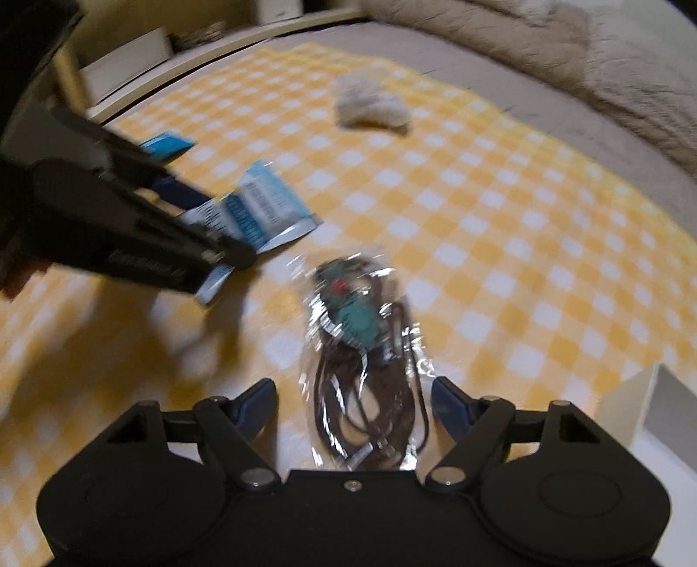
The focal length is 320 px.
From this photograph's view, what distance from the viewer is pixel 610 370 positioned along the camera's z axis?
0.16m

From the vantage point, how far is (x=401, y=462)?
0.14 m

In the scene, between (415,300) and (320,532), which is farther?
(415,300)

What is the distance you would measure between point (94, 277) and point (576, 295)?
34.8cm

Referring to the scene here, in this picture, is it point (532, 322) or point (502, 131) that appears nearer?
point (532, 322)

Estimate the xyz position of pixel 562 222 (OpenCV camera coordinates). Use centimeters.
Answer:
(17.0, -6.7, 22.3)

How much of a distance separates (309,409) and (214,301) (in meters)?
0.09

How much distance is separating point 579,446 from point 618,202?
1.028 ft

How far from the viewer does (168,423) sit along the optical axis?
0.249ft

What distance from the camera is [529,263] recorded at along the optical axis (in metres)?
0.20

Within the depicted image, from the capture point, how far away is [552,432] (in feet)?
0.22

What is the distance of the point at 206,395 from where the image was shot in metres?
0.15

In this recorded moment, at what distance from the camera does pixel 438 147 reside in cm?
27.0

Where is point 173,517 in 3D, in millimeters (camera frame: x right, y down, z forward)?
(-31, 36, 39)

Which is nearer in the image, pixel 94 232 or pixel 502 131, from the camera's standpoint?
pixel 94 232

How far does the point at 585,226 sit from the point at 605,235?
22 millimetres

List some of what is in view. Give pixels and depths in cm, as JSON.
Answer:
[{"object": "sachet", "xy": [265, 204], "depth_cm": 20.1}, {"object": "teal tag", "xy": [359, 320], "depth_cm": 17.0}]

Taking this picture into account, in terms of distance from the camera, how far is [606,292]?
7.39 inches
